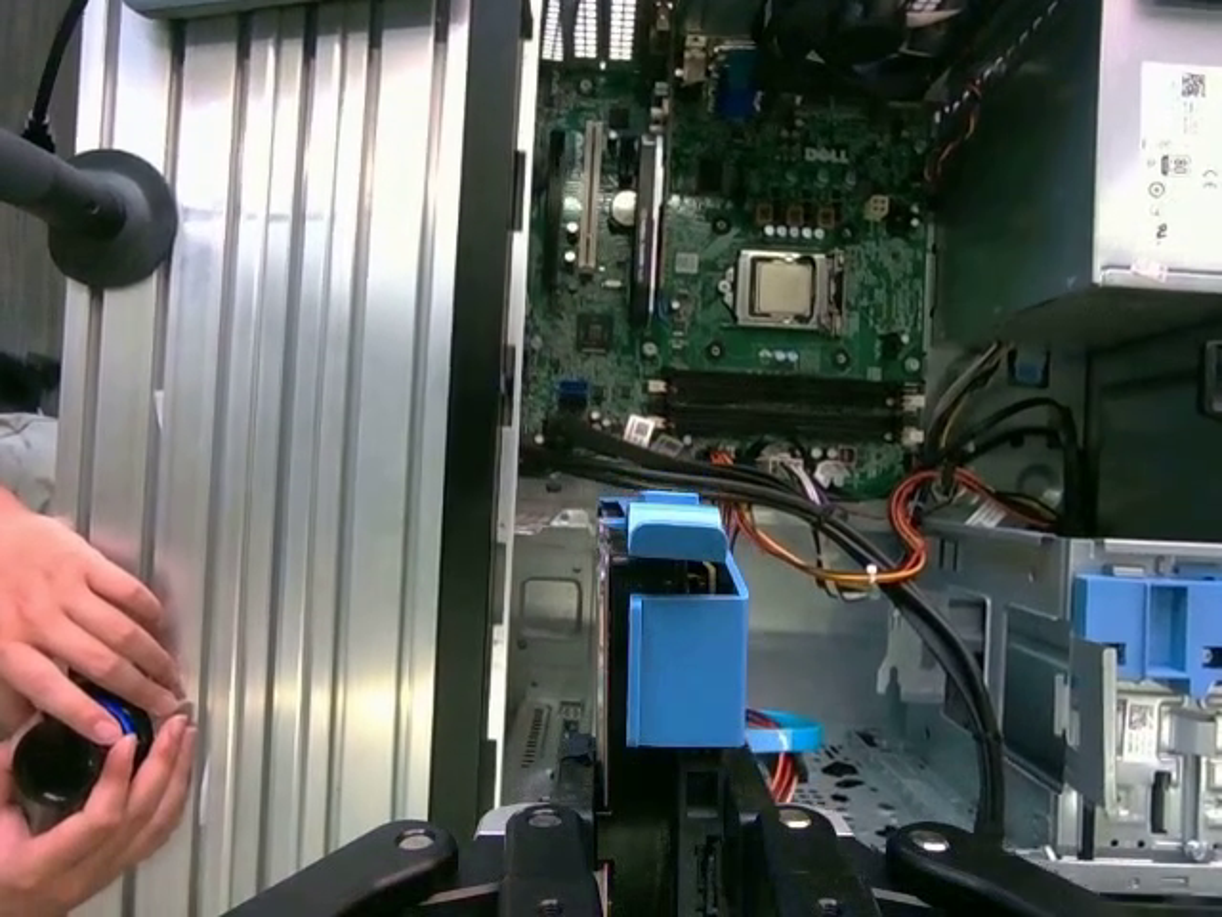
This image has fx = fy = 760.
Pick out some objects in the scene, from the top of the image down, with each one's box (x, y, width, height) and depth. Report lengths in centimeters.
metal power supply: [939, 0, 283, 346], 31.5 cm
green expansion card: [523, 48, 407, 447], 44.4 cm
silver processor chip: [733, 250, 111, 84], 44.1 cm

